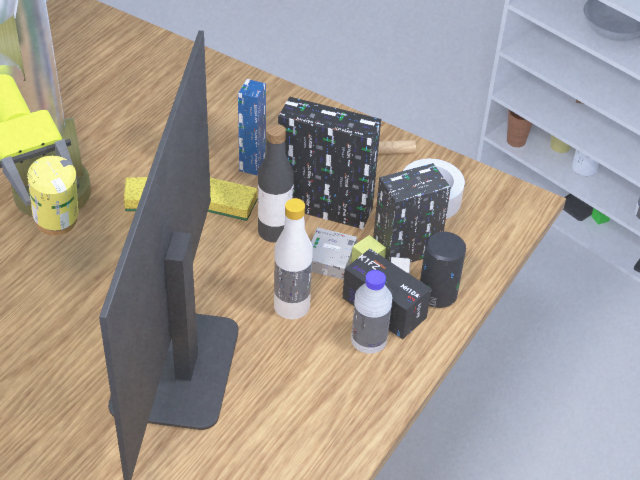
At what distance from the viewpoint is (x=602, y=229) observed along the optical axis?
3.094 meters

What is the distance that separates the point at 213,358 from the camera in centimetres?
183.0

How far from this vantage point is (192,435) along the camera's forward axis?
1739 mm

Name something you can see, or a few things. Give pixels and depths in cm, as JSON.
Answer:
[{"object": "box", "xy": [399, 286], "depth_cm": 186.5}]

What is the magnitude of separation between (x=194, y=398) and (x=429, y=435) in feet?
3.205

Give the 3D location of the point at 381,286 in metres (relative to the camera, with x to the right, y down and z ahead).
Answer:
(0.094, 0.071, 1.772)

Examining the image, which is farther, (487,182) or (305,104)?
(487,182)

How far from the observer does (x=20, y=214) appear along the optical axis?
80.76 inches

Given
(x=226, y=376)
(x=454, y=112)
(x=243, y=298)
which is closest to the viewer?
(x=226, y=376)

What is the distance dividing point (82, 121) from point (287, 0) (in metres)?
1.703

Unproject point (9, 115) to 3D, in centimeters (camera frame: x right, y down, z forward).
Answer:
(-44.7, -17.9, 167.1)

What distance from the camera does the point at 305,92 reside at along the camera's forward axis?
232.2cm

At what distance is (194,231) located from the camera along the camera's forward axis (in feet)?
5.983

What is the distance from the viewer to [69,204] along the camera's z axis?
5.282ft

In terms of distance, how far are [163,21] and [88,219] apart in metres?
1.777

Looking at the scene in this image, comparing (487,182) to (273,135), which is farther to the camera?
(487,182)

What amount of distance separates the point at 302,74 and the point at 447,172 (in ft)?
4.936

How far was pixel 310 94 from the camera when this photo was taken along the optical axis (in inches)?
91.28
